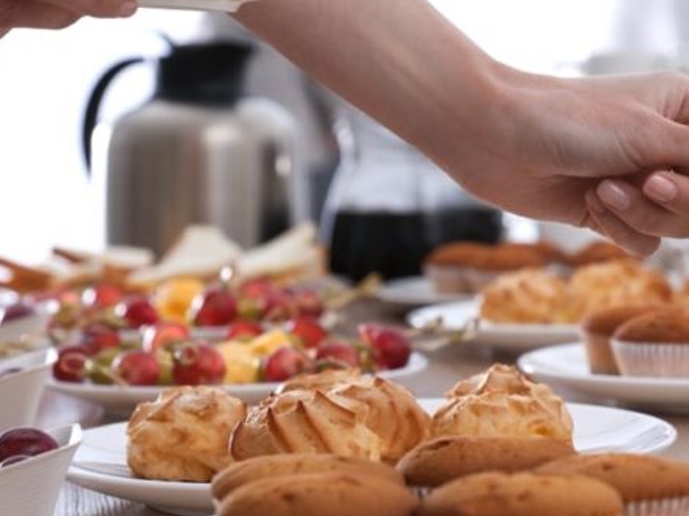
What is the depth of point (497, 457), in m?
0.77
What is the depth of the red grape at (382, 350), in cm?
142.5
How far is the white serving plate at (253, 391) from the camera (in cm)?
131.2
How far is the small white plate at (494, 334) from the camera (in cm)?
167.6
